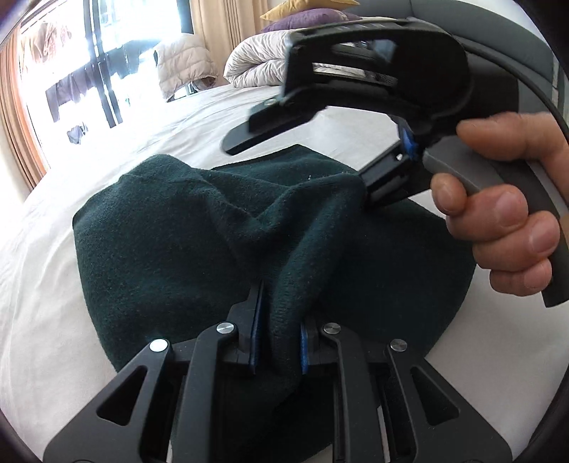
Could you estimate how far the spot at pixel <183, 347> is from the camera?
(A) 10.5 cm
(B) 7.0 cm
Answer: (B)
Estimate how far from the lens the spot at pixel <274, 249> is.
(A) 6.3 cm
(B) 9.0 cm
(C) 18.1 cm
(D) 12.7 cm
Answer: (D)
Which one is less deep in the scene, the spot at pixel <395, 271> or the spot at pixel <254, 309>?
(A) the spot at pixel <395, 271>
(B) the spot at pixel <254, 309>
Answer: (B)
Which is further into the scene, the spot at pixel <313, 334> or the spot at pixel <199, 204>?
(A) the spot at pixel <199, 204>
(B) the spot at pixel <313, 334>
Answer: (A)
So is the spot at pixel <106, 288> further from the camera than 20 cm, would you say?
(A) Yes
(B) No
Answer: (B)
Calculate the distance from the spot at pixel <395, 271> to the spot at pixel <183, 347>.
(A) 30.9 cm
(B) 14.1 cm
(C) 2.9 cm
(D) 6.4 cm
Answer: (B)
